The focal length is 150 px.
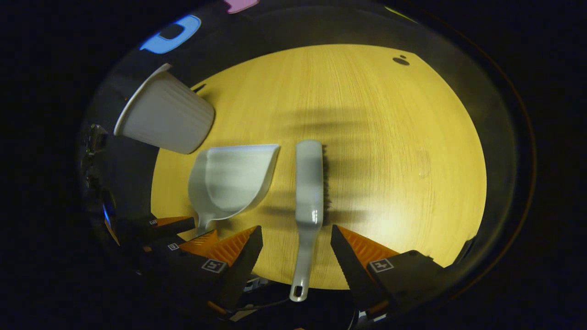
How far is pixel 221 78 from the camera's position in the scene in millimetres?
428

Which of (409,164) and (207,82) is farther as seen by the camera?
(207,82)

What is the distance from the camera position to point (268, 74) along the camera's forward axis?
33.8 cm

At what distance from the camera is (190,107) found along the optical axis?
25.5 cm

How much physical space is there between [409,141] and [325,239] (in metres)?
0.231

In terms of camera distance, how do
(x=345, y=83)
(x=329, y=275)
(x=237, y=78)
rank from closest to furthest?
(x=329, y=275) → (x=345, y=83) → (x=237, y=78)

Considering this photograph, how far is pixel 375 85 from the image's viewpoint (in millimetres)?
234

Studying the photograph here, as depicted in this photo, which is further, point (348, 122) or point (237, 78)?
point (237, 78)

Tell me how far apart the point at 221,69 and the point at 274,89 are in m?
0.438

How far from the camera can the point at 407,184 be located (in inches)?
7.03

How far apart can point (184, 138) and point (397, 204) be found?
476 millimetres

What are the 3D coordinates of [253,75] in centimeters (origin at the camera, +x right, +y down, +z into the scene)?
(-12.9, -32.9, 35.8)

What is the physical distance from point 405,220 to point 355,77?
34.2 cm

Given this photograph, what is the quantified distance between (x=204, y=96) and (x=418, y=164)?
2.231 ft

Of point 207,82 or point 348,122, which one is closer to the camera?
point 348,122

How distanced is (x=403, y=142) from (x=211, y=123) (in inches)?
17.61

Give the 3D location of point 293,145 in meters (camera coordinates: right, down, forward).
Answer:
(-0.002, -0.046, 0.253)

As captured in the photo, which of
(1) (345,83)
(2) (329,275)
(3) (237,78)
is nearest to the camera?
(2) (329,275)

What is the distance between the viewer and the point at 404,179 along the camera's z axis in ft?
0.597

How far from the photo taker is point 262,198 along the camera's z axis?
240 millimetres

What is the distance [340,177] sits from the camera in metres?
0.215

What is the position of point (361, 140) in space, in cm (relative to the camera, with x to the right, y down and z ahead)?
(11.0, -5.1, 21.8)

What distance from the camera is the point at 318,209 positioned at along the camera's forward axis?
0.567ft
